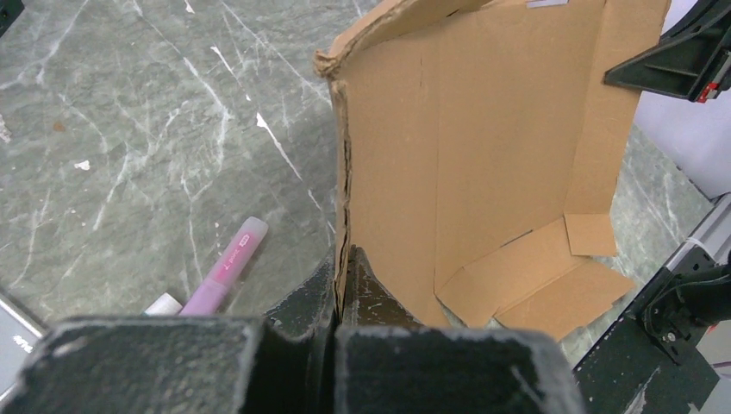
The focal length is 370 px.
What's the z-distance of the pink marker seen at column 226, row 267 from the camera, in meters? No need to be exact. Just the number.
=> 0.33
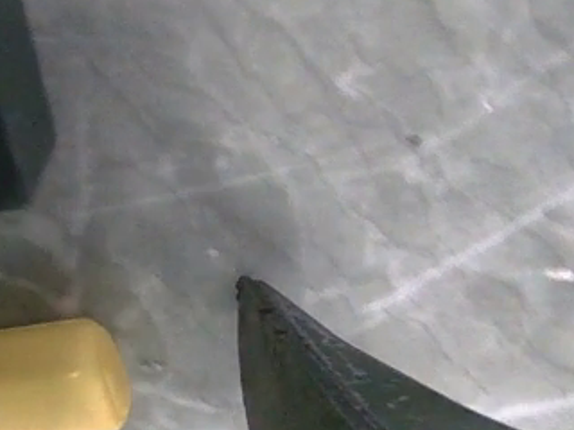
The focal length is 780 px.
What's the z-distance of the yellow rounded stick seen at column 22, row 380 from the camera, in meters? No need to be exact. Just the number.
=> 0.14
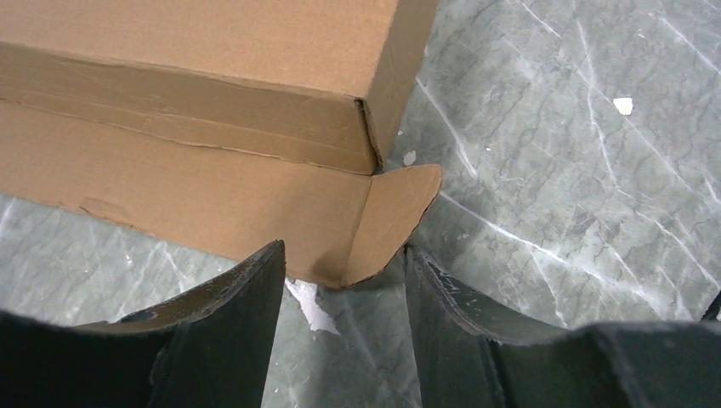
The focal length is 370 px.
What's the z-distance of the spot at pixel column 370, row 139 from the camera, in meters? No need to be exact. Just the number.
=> 0.15
